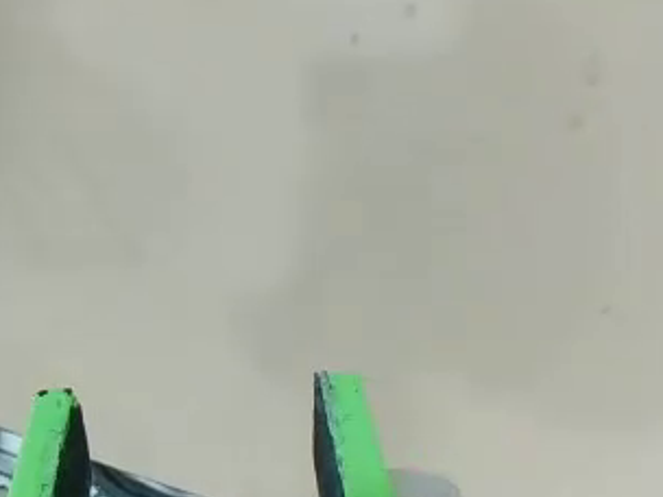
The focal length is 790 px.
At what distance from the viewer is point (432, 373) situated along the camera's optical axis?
1.264 feet

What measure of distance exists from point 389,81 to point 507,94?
0.050 meters

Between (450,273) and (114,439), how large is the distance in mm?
223

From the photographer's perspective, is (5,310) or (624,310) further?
(5,310)

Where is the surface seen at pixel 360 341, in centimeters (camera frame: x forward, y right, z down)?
(38.5, 1.5, 4.5)

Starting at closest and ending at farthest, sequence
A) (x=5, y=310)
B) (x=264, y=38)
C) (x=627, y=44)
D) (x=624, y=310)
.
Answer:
1. (x=627, y=44)
2. (x=264, y=38)
3. (x=624, y=310)
4. (x=5, y=310)

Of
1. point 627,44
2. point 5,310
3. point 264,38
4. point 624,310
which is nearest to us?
point 627,44

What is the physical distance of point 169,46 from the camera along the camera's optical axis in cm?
33.8

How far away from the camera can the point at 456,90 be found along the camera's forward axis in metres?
0.326

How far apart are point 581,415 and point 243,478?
0.627ft

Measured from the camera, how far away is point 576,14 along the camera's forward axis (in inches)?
11.90

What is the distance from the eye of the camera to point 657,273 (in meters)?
0.342

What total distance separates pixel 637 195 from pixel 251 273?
7.23 inches

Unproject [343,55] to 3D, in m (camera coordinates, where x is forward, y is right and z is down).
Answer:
(0.327, 0.006, -0.081)

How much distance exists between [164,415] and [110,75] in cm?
19.2

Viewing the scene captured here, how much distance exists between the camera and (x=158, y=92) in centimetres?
34.8

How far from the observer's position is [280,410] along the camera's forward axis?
0.412m

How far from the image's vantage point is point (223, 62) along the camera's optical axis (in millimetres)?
337

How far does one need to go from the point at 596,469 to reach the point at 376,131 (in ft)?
0.696

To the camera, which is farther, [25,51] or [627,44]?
[25,51]

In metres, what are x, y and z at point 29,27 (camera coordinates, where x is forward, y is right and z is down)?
(0.345, -0.140, -0.106)

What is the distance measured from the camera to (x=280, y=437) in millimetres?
419
